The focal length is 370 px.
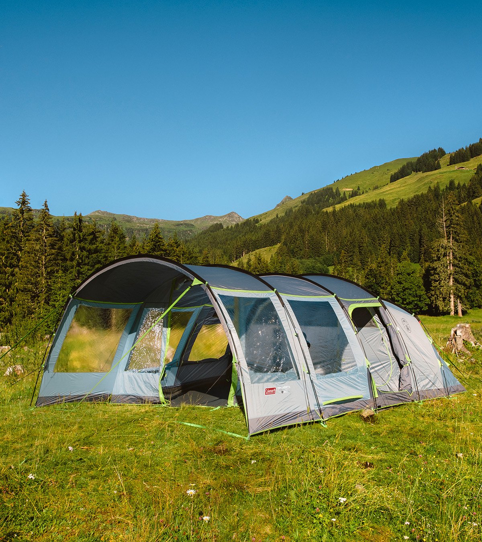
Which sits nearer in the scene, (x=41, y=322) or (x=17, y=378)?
(x=41, y=322)

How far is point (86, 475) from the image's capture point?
4707 millimetres

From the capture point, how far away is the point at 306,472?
471cm

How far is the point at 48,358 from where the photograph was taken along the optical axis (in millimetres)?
8172

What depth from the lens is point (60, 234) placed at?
149ft

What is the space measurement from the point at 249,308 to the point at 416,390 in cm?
451

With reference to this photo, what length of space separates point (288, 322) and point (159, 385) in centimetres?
347

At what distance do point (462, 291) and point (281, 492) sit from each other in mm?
54824

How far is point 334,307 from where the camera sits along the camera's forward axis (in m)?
8.18

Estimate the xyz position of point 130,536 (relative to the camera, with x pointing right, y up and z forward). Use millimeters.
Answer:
(-1016, -2444, 3371)

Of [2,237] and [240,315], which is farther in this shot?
[2,237]

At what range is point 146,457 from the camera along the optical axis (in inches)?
208

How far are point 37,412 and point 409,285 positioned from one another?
61.7 m

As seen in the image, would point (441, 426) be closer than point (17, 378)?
Yes

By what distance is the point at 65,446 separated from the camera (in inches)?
220

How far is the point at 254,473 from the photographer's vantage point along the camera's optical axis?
15.8ft

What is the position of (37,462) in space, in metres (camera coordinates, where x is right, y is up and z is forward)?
(-2.74, -2.59, 4.93)

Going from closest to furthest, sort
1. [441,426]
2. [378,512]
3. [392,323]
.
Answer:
1. [378,512]
2. [441,426]
3. [392,323]

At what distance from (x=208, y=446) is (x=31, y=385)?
19.8ft

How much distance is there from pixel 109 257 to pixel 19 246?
32.8ft

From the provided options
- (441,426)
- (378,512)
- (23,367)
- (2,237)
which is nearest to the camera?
(378,512)

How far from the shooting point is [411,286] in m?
60.1

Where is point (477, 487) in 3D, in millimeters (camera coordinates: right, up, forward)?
(2839, -2593, 4395)
